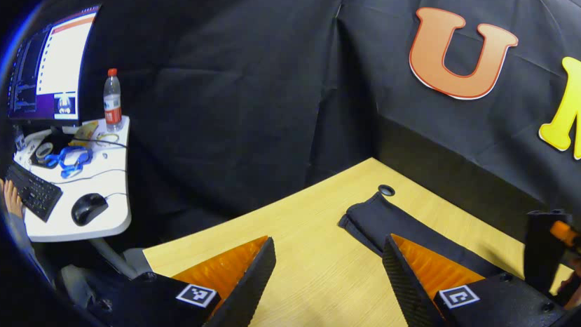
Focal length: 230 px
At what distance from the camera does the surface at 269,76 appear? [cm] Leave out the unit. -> 71.9
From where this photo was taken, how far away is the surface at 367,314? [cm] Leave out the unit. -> 29.8
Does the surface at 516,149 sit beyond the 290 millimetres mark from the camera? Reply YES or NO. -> YES.
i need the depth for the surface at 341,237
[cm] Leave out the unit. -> 46.1
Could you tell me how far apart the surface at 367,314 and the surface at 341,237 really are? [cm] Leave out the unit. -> 20.5
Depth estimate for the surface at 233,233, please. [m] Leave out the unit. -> 0.423
